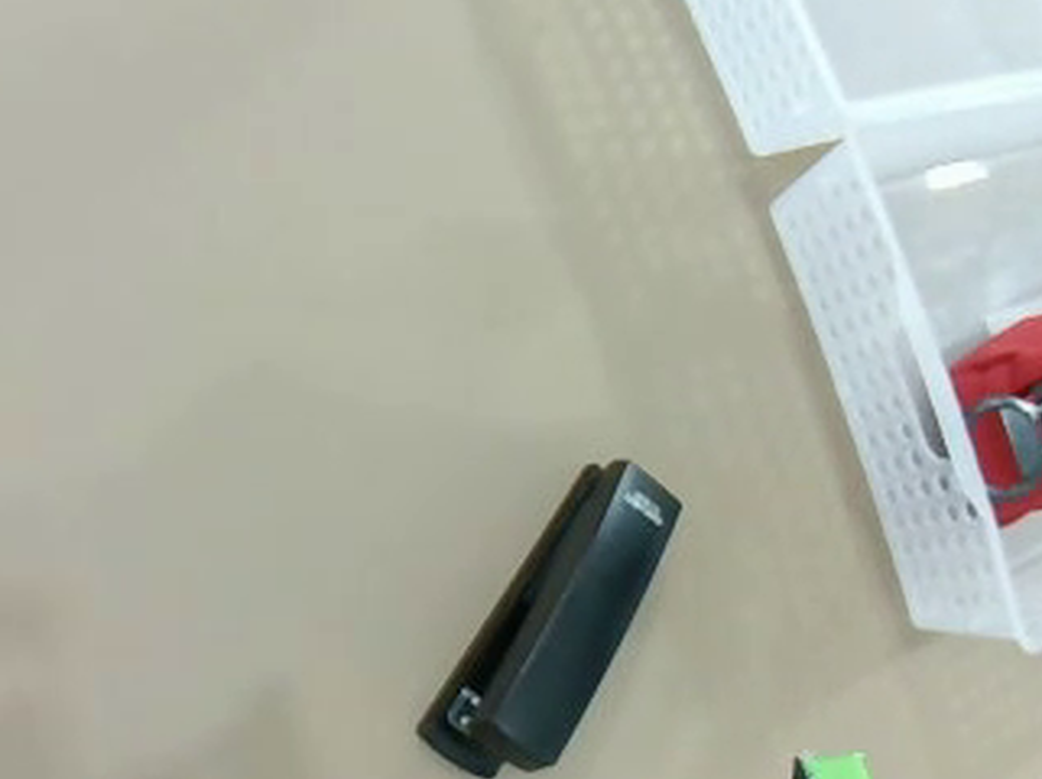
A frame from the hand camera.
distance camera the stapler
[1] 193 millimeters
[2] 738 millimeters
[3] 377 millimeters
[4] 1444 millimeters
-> 3
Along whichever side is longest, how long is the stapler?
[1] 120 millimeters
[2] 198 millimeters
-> 1
